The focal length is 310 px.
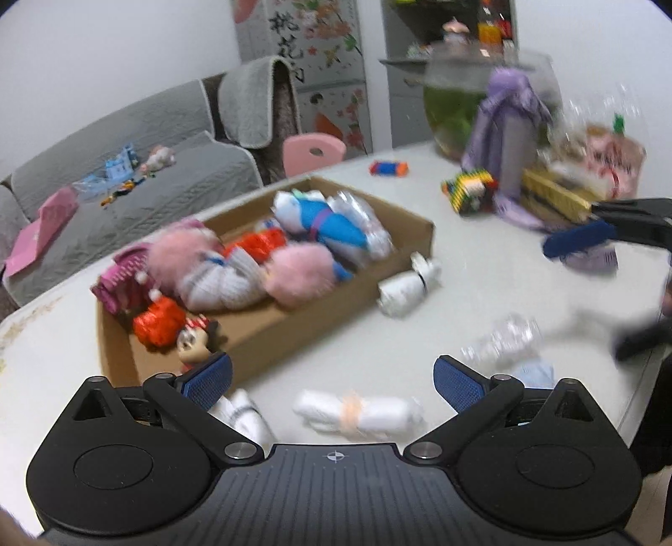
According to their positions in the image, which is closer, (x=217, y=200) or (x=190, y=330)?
(x=190, y=330)

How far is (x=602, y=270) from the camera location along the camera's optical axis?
291 millimetres

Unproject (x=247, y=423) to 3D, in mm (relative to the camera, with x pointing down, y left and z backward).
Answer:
(93, 60, -195)

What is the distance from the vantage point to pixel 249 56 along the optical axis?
4.282 ft

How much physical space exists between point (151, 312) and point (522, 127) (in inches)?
19.66

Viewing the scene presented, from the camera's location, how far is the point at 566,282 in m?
0.29

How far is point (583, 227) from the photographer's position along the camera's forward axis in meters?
0.14

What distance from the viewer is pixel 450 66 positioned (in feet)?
1.51

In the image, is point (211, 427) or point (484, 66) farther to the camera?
point (484, 66)

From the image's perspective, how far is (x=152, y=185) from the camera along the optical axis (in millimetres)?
1029

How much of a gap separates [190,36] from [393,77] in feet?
3.74

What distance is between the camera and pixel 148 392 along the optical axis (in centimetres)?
7.8

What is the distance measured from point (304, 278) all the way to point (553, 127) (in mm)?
512

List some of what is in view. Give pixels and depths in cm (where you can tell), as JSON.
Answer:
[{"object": "bottle", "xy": [513, 138], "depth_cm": 35.0}, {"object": "pale band", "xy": [357, 414]}, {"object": "small doll", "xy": [193, 342], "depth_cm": 24.2}, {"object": "cardboard box", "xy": [269, 336], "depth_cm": 23.3}, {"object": "colourful block toy", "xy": [471, 189], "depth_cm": 37.1}, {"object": "grey sofa", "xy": [185, 185], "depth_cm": 101.6}]

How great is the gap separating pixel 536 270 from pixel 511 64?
1.301 ft

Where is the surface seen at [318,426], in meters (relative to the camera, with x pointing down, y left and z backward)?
(0.097, 0.012, -0.202)

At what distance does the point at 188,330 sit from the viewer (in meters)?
0.25

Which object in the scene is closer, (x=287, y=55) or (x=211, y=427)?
(x=211, y=427)
